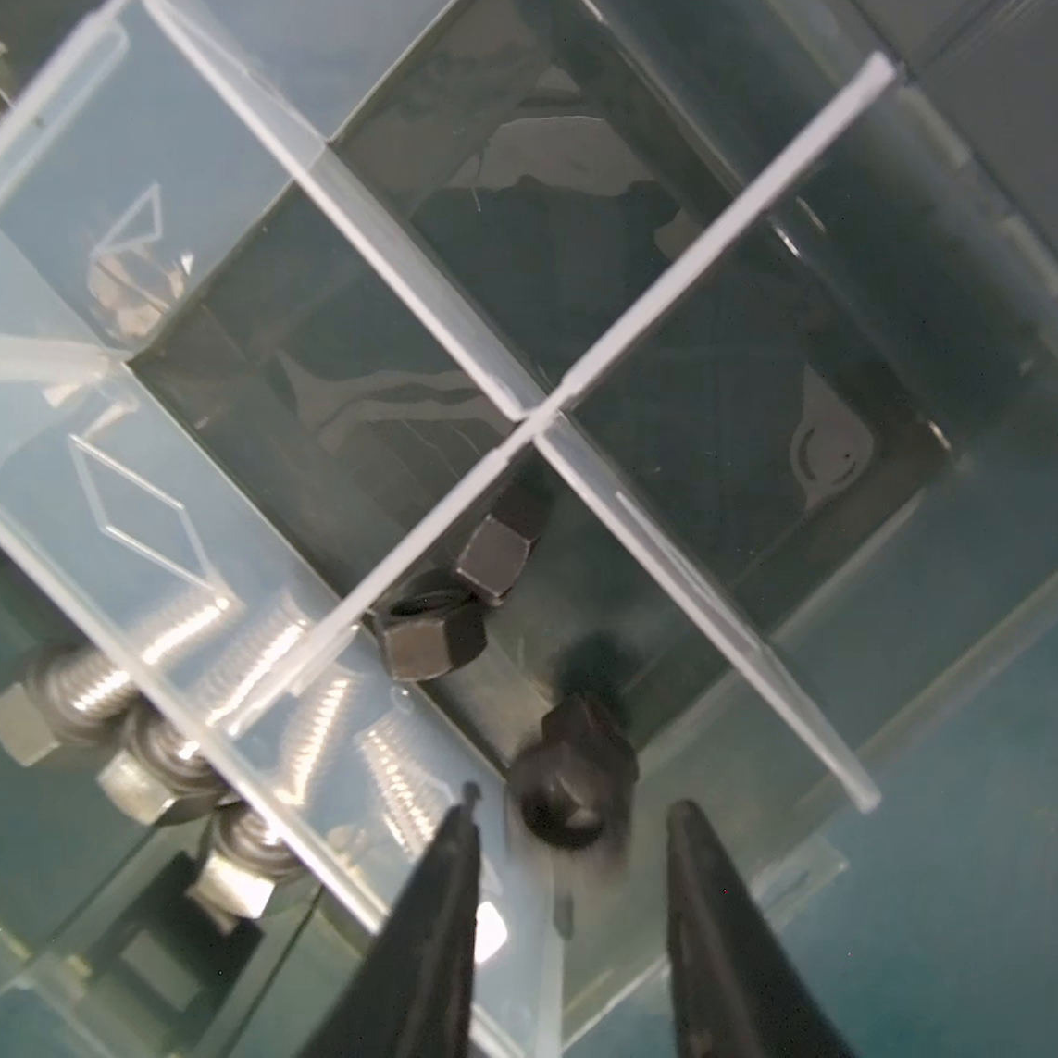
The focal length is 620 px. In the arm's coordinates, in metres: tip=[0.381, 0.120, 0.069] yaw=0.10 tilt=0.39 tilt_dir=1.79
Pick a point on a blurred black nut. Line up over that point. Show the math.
Blurred black nut: at (572, 774)
Spot straight below the gripper: (566, 701)
Offset right in the image ≈ 0.001 m
Offset up in the image ≈ -0.010 m
Image right, in the arm's axes = (cos(yaw), sin(yaw)) = (cos(0.10), sin(0.10)) = (0.995, 0.100)
Image up, in the arm's axes = (-sin(yaw), cos(yaw)) = (-0.100, 0.995)
Move = offset right * image right + offset up * image up = 0.001 * (0.995, 0.100) + (-0.010) * (-0.100, 0.995) = (0.002, -0.010) m
Goal = tip + move = (0.381, 0.120) + (0.002, -0.010) = (0.383, 0.110) m
Distance to move = sqrt(0.002^2 + (-0.010)^2) = 0.010 m
Already lined up (within 0.02 m)? 0.010 < 0.02, so yes
